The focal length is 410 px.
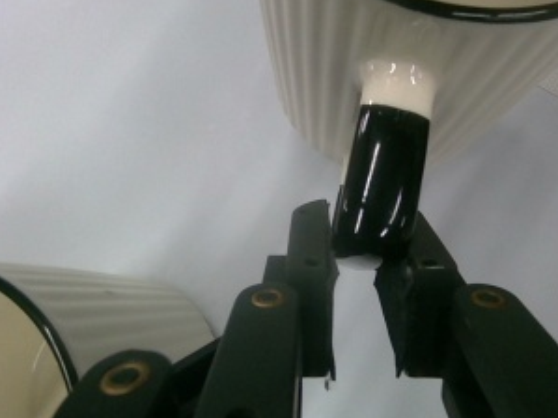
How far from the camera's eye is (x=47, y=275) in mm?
117

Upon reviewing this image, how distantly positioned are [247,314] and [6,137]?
0.21 meters

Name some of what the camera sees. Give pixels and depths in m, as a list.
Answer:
- glossy black handle (381, 176): 0.067 m

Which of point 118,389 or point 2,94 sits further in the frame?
point 2,94

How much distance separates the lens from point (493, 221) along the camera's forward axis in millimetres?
172

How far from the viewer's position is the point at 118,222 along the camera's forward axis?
0.20m

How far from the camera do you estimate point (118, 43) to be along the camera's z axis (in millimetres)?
221

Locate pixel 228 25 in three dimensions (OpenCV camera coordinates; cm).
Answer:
(-2.6, -9.6, 21.3)

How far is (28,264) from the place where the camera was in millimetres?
202

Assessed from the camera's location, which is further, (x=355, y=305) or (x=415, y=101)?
(x=355, y=305)

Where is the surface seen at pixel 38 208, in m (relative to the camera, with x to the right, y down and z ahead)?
(-0.117, 0.000, 0.208)

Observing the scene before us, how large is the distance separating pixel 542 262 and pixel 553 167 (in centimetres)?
4.4

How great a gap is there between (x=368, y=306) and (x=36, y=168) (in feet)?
0.58

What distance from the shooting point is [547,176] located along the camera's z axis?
172 mm

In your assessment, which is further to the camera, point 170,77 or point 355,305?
point 170,77

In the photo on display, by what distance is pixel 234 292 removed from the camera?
0.18 m

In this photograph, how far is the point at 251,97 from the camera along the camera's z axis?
20.3 centimetres

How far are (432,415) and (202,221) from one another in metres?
0.13
